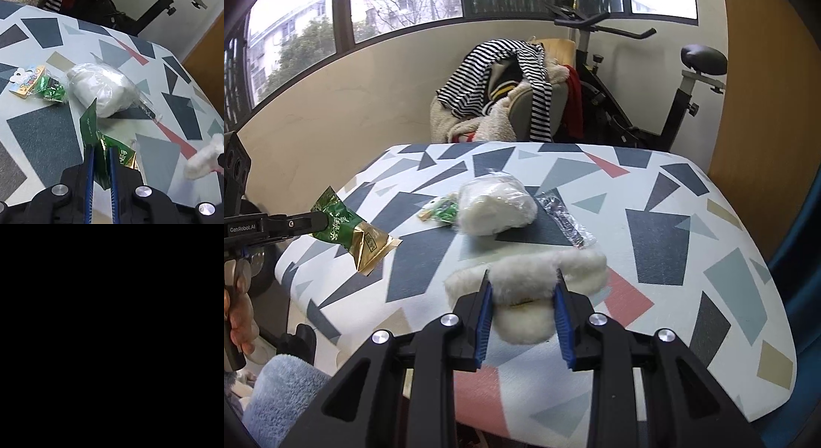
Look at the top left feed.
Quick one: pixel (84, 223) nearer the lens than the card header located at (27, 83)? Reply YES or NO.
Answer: YES
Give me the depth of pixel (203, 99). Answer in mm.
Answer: 616 mm
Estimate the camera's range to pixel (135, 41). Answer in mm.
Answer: 646 mm
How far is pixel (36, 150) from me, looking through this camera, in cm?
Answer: 25.5 cm
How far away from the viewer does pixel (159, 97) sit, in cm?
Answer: 48.7 cm
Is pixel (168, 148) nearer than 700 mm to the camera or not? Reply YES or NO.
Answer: YES
